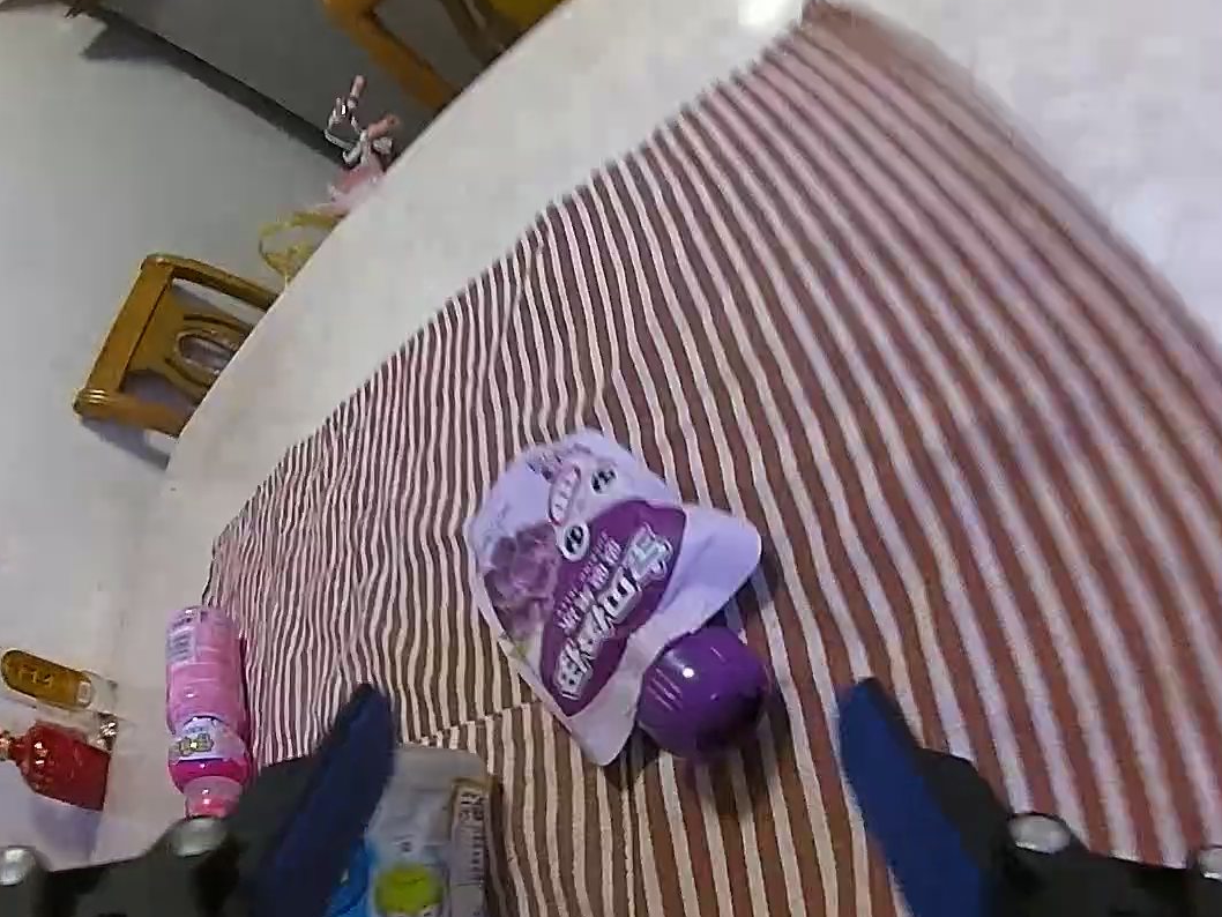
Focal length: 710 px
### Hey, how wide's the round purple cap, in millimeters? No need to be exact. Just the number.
31

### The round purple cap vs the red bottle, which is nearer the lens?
round purple cap

